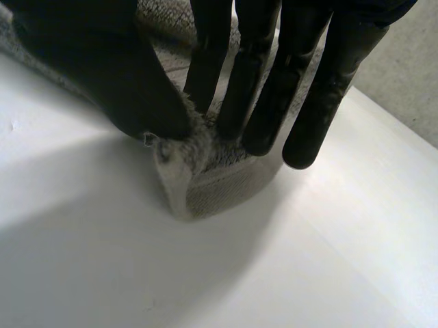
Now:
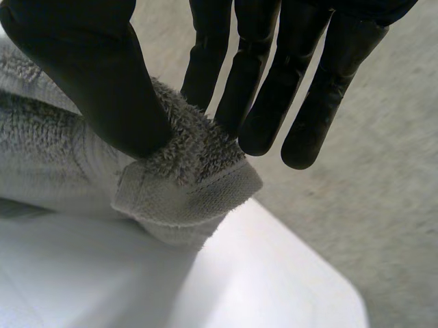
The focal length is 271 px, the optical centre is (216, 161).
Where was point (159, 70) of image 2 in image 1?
out of view
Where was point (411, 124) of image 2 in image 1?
out of view
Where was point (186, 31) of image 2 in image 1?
out of view
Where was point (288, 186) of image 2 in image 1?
[427, 81]
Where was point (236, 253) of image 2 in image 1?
[372, 143]
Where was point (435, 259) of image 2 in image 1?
out of view
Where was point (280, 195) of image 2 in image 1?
[412, 94]
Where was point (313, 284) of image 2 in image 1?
out of view
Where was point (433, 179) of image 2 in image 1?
out of view
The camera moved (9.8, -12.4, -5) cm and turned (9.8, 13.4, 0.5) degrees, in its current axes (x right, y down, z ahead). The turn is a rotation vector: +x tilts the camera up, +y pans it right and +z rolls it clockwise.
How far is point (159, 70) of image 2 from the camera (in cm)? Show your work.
Same point in image 1: out of view, so can't triangulate
Depth by eye ~ 77.2 cm
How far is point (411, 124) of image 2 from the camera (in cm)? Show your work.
Same point in image 1: out of view, so can't triangulate
Depth by eye ~ 56.3 cm
